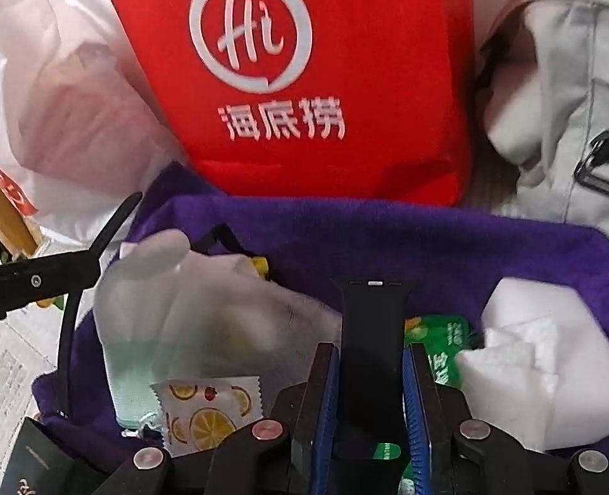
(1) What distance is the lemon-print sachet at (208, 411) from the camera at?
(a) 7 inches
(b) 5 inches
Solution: (a) 7 inches
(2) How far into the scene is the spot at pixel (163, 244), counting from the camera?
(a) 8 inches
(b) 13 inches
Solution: (a) 8 inches
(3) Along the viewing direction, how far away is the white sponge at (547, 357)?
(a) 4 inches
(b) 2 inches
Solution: (a) 4 inches
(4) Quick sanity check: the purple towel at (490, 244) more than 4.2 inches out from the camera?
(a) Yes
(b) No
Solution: (a) Yes
